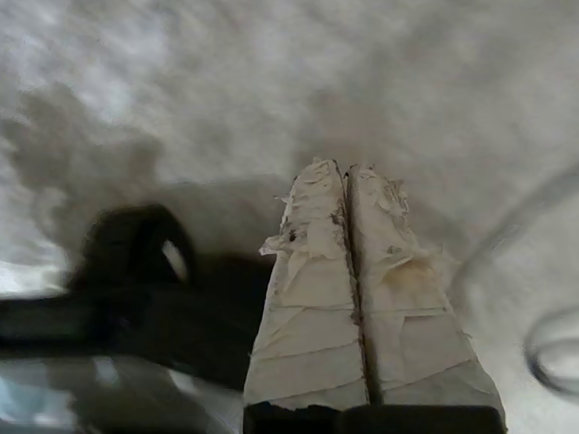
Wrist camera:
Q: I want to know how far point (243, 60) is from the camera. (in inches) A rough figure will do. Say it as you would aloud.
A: eighteen inches
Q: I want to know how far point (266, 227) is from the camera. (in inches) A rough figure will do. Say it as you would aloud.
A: twenty-three inches
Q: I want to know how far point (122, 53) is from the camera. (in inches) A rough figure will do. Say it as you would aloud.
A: nineteen inches
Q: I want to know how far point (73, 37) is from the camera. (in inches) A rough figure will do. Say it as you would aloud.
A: nineteen inches
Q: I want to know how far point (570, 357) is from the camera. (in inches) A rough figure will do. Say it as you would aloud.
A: twenty-four inches
